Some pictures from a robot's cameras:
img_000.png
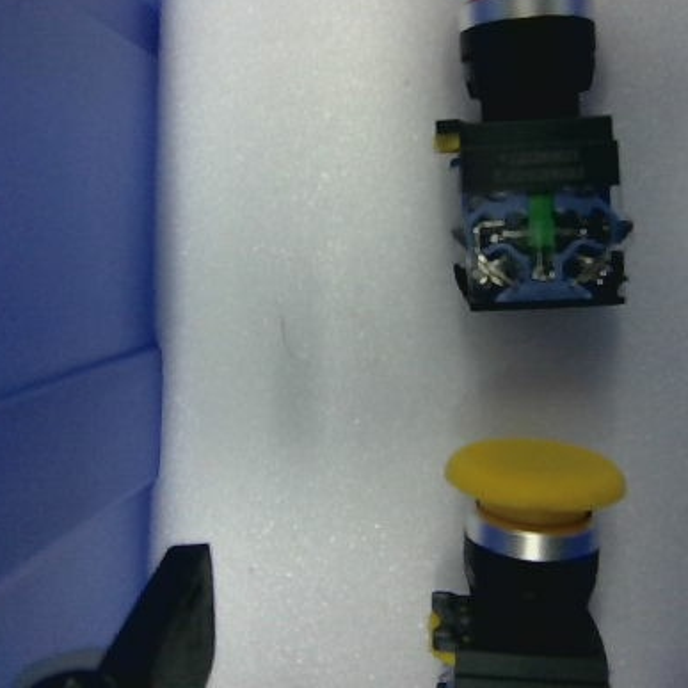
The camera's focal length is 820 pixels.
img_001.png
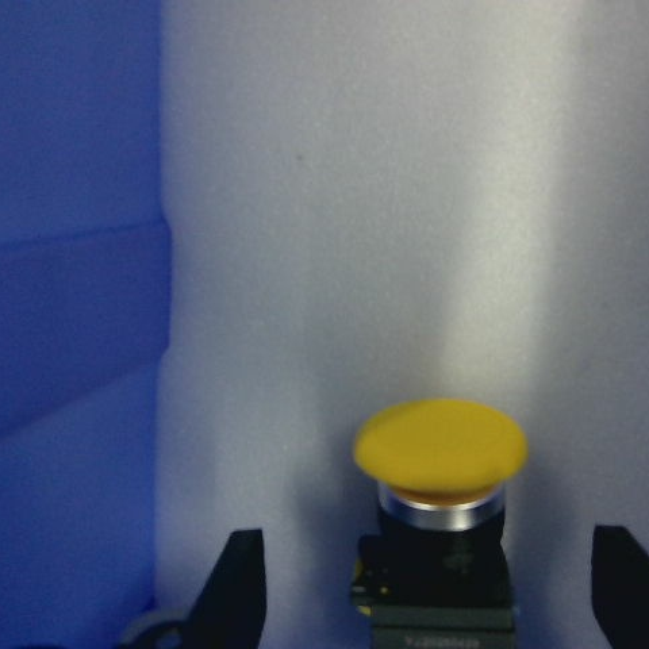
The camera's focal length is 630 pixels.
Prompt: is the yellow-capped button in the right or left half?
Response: right

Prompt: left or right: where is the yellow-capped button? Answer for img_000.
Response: right

